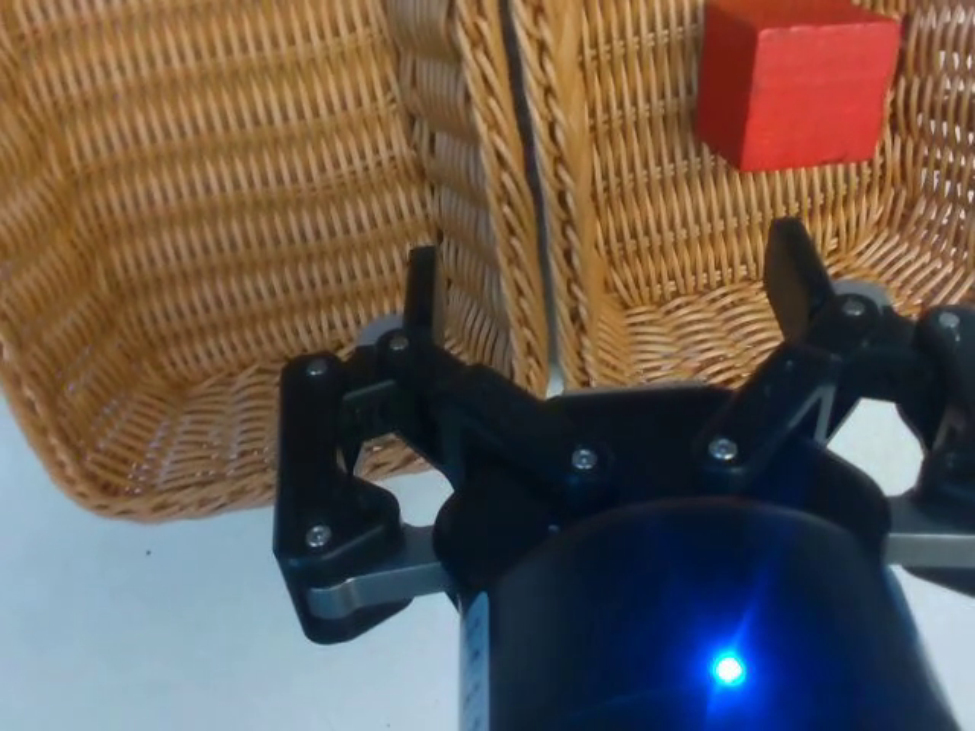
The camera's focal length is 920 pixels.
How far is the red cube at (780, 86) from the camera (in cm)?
33.1
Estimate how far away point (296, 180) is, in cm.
36.8
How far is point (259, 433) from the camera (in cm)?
39.4
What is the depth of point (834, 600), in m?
0.11
